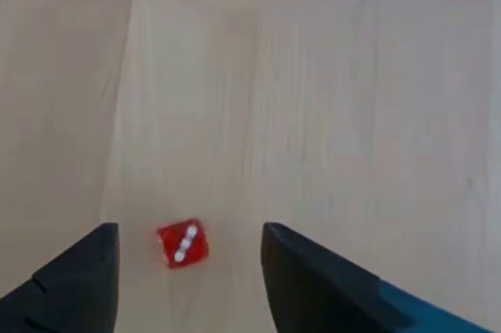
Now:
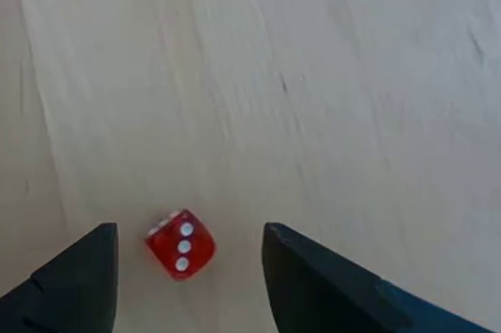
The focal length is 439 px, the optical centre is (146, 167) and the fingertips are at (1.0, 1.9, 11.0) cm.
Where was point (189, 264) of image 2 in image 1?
[185, 258]
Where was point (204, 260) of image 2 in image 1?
[198, 257]
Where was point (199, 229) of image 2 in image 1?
[199, 234]
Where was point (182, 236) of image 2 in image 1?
[185, 236]
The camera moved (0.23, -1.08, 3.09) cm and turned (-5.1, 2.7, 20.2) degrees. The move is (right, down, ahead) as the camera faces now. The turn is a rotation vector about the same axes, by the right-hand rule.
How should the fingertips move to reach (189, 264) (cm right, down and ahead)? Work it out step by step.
Match in image 1: (185, 258)
Lens distortion: small
Without the rotation = (185, 258) rotated by (5.1, -2.7, -20.2) degrees = (186, 203)
Disparity in y = 203 − 264 = -61 px
Pixels from centre = 203 − 167 = 36 px
Depth = (focal length × move down − pixels from centre × move ahead) / disparity = (439 × (-1.08) − 36 × 3.09) / (-61) = (-474.12 − 111.24) / (-61) = -585.36 / (-61) = 9.6 cm
Right of the camera = (x − centre x) × depth / focal length = (189 − 146) × 9.6 / 439 = 0.9 cm
Down from the camera = (y − centre y) × depth / focal length = (264 − 167) × 9.6 / 439 = 2.1 cm
From the fingertips = (right, down, depth) − fingertips = (0.9, 2.1, 9.6) − (1.0, 1.9, 11.0) = (-0.1, 0.2, -1.4) cm
Between the fingers? yes
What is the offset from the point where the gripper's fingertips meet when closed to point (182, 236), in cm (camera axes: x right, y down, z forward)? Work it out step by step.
Match in image 1: (185, 236)
Lens distortion: small
Without the rotation = (185, 236) rotated by (5.1, -2.7, -20.2) degrees = (179, 183)
Disparity in y = 183 − 236 = -53 px
Pixels from centre = 183 − 167 = 16 px
Depth = (focal length × move down − pixels from centre × move ahead) / disparity = (439 × (-1.08) − 16 × 3.09) / (-53) = (-474.12 − 49.44) / (-53) = -523.56 / (-53) = 9.9 cm
Right of the camera = (x − centre x) × depth / focal length = (182 − 146) × 9.9 / 439 = 0.8 cm
Down from the camera = (y − centre y) × depth / focal length = (236 − 167) × 9.9 / 439 = 1.6 cm
From the fingertips = (right, down, depth) − fingertips = (0.8, 1.6, 9.9) − (1.0, 1.9, 11.0) = (-0.2, -0.3, -1.1) cm
Between the fingers? yes
